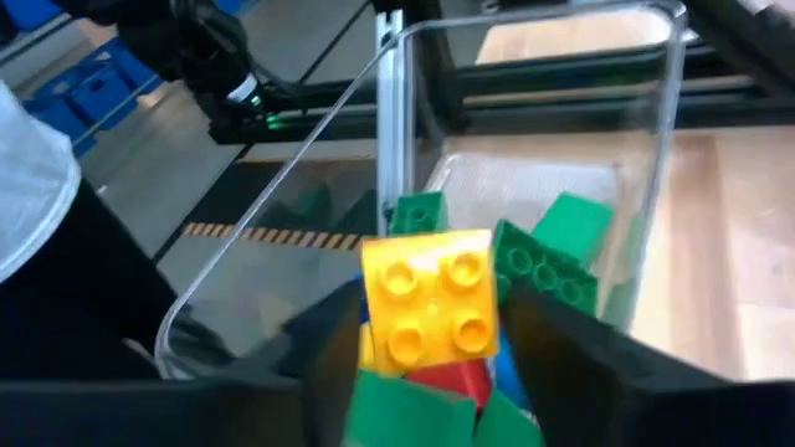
Laterally, the yellow block located at [429, 302] lies away from the gripper tips by 3 mm to the left.
